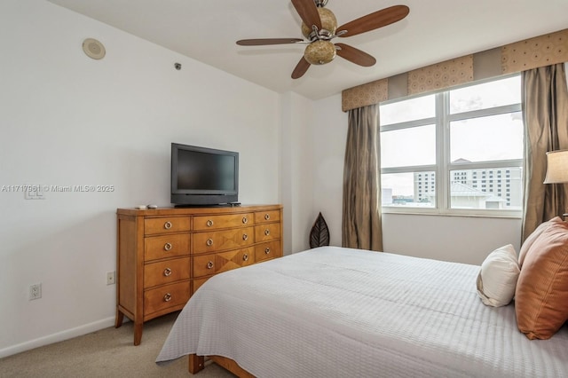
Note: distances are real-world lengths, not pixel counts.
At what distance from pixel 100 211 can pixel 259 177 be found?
78.7 inches

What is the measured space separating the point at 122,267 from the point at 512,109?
13.9 ft

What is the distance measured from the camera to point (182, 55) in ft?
10.1

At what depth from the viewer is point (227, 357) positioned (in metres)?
1.47

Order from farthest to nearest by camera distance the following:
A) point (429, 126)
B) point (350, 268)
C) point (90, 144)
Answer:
point (429, 126) → point (90, 144) → point (350, 268)

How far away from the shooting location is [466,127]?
3.31 metres

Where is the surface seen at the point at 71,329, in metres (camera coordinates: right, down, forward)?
(-1.74, 1.15, 2.26)

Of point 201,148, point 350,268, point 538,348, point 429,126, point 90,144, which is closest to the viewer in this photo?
point 538,348

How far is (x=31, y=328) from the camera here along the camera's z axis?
6.84 feet

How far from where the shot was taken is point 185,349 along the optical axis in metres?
1.62

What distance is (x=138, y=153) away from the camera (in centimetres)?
272

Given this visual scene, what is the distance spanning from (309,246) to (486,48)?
3.34 m

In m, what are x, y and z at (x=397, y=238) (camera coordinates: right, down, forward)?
(1.51, 0.66, 3.68)

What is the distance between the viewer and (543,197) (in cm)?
270

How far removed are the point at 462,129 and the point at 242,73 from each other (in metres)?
2.81

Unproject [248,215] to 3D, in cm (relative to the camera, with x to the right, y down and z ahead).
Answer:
(-39, 28, 298)

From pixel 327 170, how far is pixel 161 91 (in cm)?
259

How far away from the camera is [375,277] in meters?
1.70

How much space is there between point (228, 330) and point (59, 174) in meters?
1.93

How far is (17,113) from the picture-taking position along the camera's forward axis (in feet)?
6.79

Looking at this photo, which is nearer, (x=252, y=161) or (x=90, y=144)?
(x=90, y=144)

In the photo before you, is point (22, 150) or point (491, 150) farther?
point (491, 150)

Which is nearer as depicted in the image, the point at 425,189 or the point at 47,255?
the point at 47,255
